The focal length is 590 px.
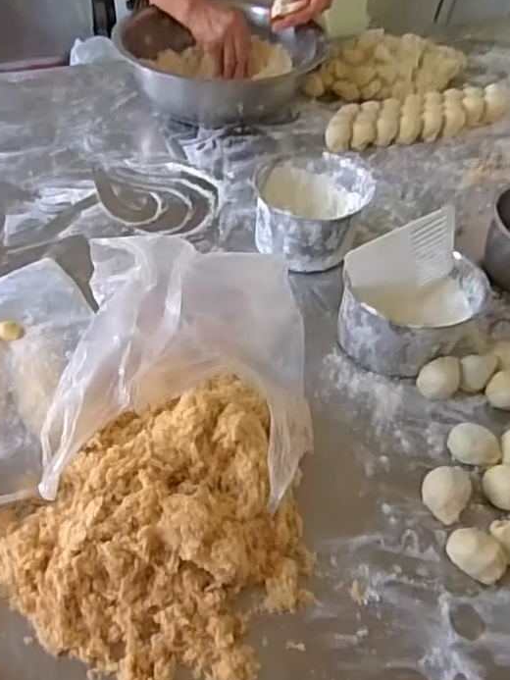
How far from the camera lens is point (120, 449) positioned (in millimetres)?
527

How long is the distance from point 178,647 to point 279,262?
0.417 metres

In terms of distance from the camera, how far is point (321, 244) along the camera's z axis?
32.28 inches

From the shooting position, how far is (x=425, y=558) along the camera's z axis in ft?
1.847

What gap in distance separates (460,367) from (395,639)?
31.6 cm

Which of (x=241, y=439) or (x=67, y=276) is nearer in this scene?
(x=241, y=439)

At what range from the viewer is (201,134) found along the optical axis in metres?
1.079

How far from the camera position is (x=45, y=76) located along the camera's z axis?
121.4 centimetres

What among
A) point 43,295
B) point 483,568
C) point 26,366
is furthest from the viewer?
point 43,295

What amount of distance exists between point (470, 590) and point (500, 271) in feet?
1.445

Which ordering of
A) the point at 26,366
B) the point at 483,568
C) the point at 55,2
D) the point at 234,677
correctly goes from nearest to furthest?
the point at 234,677 → the point at 483,568 → the point at 26,366 → the point at 55,2

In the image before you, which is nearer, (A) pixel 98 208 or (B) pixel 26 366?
(B) pixel 26 366

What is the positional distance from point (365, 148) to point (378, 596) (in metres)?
0.766

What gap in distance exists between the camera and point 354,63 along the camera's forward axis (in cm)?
121.1

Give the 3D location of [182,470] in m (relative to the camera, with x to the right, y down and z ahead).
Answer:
(-0.070, 0.126, 0.527)

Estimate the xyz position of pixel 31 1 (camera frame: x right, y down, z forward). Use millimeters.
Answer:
(-773, -1100, 2084)

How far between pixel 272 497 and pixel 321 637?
12.8 centimetres

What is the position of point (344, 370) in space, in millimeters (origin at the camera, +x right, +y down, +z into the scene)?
(98, 46, 724)

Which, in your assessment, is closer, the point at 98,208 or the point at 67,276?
the point at 67,276

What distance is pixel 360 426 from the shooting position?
0.665m

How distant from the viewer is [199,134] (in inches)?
42.41

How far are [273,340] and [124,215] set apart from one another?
1.107 ft

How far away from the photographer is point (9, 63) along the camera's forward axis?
216.3 cm
